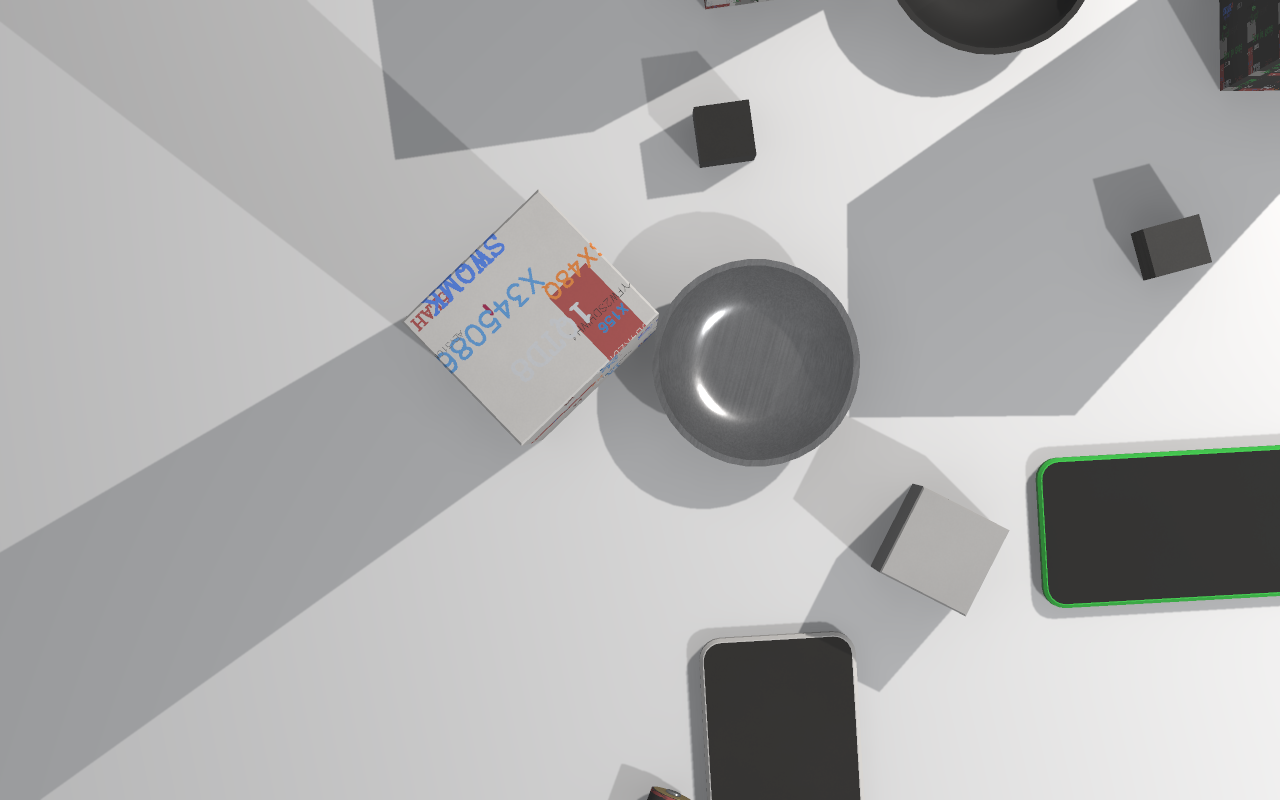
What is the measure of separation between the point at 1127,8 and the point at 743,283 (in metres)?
0.22

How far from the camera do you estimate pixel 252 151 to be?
110.4 centimetres

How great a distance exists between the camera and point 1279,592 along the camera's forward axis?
43.11 inches

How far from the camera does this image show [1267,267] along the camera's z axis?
1.10 meters

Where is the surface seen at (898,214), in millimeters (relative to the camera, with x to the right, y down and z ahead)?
(121, -87, 1104)

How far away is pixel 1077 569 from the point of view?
3.592 ft

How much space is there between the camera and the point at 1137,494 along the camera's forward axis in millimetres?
1095

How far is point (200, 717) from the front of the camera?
3.618 feet

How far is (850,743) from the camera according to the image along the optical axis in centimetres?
109.5

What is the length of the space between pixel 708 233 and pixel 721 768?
0.821ft

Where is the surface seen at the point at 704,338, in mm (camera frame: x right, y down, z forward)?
(30, -29, 1099)

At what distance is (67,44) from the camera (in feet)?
3.62

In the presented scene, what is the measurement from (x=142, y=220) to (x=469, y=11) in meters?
0.18

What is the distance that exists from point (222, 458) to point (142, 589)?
72mm
